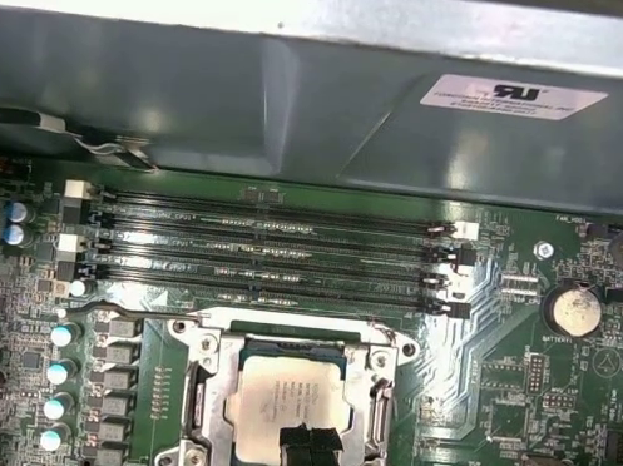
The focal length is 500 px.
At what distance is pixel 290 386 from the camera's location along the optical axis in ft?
0.64

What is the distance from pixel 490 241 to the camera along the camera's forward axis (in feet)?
0.70

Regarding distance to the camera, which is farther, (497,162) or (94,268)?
(94,268)

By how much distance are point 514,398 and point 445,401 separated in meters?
0.03

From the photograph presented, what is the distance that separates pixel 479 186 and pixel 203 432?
5.64 inches

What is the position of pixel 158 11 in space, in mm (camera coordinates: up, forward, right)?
(24, 55, -17)

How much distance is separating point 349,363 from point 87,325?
0.11 metres

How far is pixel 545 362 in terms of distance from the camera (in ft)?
0.70

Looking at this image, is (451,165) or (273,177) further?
(273,177)

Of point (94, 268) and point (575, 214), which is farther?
point (575, 214)

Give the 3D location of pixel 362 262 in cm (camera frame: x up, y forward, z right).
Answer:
(-1.2, 20.6, 2.1)

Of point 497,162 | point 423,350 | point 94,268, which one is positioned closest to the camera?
point 497,162

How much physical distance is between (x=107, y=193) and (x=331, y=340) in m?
0.11

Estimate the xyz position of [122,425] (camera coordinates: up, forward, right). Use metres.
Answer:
(-0.077, 0.189, -0.076)

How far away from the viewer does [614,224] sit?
0.22 meters

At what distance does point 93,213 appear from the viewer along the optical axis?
0.615 ft

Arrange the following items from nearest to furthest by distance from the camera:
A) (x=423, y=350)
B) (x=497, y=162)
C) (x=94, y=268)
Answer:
(x=497, y=162)
(x=94, y=268)
(x=423, y=350)

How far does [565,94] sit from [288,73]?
0.05m

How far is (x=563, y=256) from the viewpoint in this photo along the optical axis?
0.22 m

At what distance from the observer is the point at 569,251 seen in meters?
0.22

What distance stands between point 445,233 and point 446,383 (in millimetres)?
64

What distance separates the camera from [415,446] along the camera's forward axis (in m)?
0.21

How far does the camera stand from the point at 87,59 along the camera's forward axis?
0.11 m
